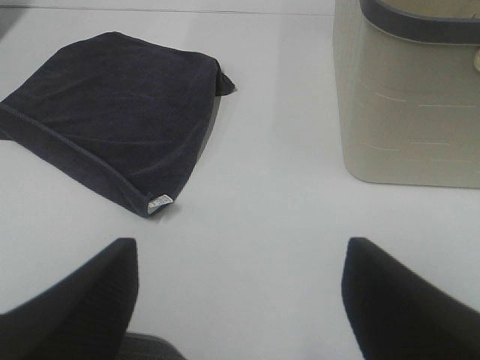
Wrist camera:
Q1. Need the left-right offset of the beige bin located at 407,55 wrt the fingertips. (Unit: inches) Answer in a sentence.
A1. The lateral offset of the beige bin located at 407,55 from the gripper fingertips is 5.3 in right.

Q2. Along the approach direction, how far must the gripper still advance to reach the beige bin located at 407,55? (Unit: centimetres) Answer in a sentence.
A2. Moving straight along its axis, the tool tip reaches the level of the beige bin located at 407,55 after 20.2 cm.

